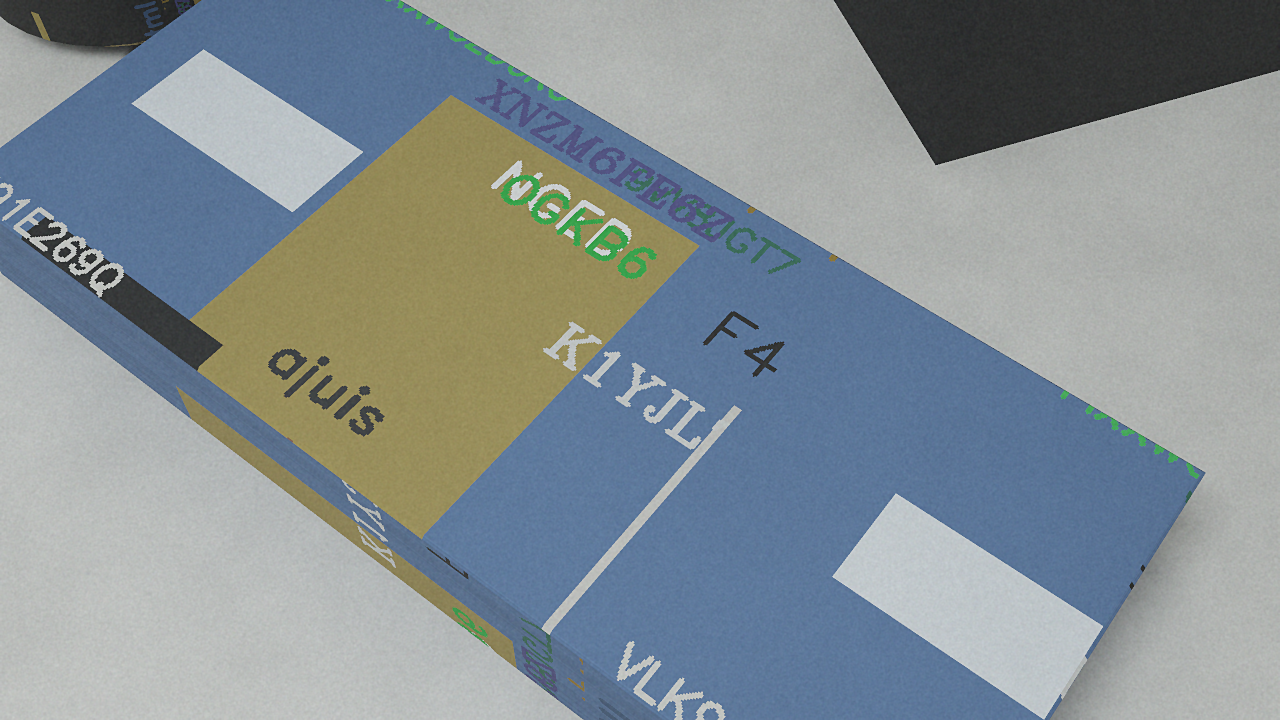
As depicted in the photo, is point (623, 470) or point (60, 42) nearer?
point (623, 470)

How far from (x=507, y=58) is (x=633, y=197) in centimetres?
9.1

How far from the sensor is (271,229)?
0.312 m

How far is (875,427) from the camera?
0.939ft

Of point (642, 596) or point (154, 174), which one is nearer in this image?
point (642, 596)

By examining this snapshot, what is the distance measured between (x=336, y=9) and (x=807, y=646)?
19.4 cm

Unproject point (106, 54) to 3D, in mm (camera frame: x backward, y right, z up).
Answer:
(-388, -144, 82)

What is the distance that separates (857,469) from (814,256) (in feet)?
0.172

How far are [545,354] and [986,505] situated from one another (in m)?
0.092

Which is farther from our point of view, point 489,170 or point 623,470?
point 489,170

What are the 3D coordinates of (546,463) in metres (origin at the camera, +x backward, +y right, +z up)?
(-0.281, -0.018, -0.020)

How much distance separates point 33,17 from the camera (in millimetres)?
377

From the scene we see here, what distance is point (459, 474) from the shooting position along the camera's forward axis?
0.279 metres

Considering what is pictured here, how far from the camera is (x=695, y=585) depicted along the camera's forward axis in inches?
10.51

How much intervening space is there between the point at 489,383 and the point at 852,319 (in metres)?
0.076

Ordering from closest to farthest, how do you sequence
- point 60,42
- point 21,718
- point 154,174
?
point 21,718
point 154,174
point 60,42

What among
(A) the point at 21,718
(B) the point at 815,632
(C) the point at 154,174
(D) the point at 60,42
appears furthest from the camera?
(D) the point at 60,42

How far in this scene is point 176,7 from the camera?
14.91 inches

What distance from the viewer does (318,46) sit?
343 millimetres

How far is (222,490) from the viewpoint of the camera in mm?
316

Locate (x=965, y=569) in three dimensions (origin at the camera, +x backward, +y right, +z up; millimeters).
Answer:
(-269, 61, -39)

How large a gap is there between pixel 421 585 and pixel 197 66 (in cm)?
13.6

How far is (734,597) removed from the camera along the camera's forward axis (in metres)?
0.266
